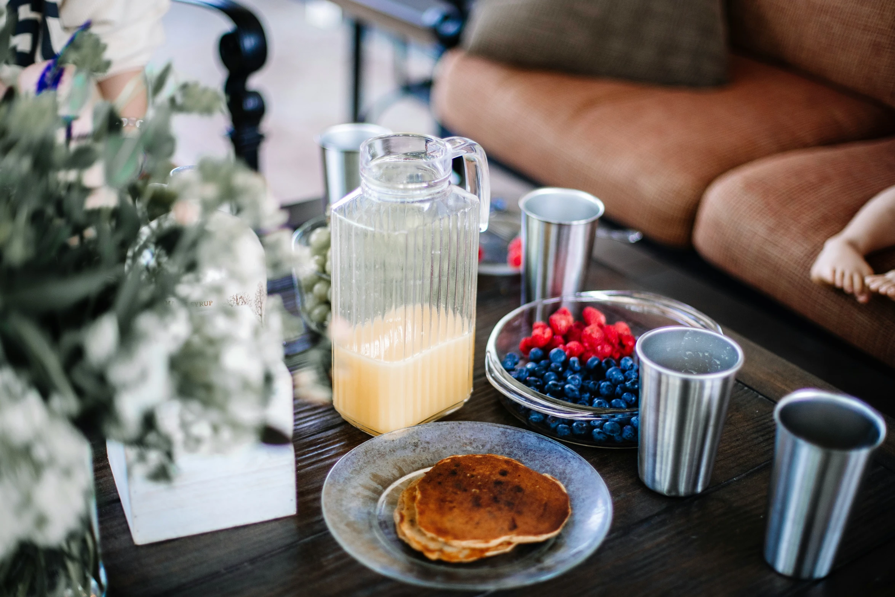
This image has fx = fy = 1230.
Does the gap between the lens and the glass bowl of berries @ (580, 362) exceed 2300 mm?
no
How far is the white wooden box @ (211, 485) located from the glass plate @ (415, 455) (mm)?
Just about 162 mm.
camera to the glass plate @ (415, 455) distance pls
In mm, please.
That's 932 mm.
